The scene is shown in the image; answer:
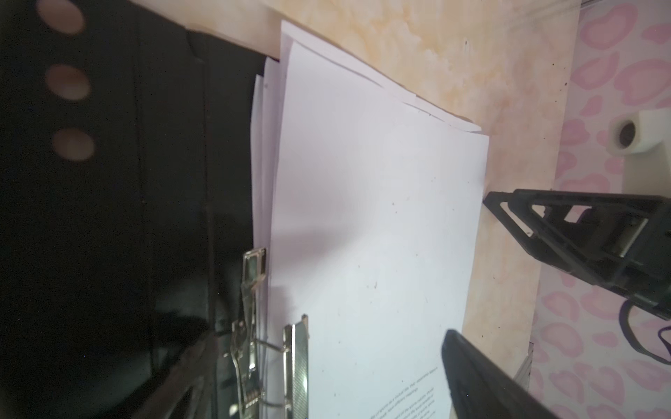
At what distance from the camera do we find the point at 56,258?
64mm

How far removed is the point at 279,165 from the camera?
0.333 ft

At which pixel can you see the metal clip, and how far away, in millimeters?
(295, 362), 114 millimeters

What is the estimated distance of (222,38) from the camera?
87 millimetres

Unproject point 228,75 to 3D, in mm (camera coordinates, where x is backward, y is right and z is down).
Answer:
(-87, -37, -46)

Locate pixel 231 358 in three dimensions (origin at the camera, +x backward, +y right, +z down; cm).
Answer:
(-10.0, -4.1, 5.9)

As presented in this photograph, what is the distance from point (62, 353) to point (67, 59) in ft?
0.25

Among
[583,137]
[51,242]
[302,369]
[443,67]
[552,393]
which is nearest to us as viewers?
[51,242]

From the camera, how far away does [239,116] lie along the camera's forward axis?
90 millimetres

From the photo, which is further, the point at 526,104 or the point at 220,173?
the point at 526,104

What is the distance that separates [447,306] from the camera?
0.23 metres

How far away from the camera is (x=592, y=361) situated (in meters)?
0.52

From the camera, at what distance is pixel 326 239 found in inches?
4.87

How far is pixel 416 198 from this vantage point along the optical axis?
6.75 inches

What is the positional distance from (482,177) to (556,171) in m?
0.46

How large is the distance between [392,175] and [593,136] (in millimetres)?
624

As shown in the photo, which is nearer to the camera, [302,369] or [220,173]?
[220,173]

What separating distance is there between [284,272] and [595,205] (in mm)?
230
